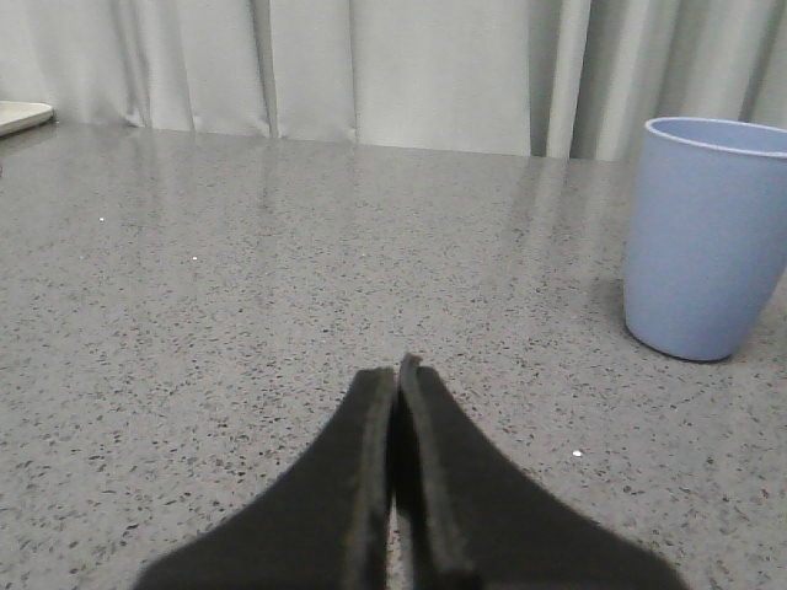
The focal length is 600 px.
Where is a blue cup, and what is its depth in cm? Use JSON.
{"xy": [706, 248], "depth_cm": 26.2}
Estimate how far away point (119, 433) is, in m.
0.22
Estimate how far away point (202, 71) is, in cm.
63.8
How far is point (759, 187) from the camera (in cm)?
24.2
